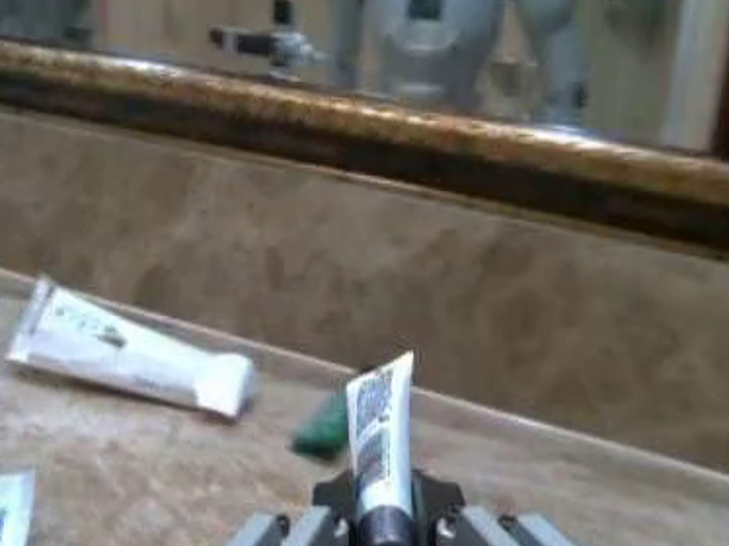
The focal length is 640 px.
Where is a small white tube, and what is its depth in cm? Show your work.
Pixel: (67, 334)
Edges: (24, 317), (245, 405)
Span in pixels = sqrt((245 - 24)^2 + (405 - 317)^2) = 238 px
Real span ≈ 17.4 cm
Distance = focal length * real span / span in pixels = 640 * 17.4 / 238 = 46.8 cm
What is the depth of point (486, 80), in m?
1.290
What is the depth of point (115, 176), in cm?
60.5
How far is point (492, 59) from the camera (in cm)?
128.0
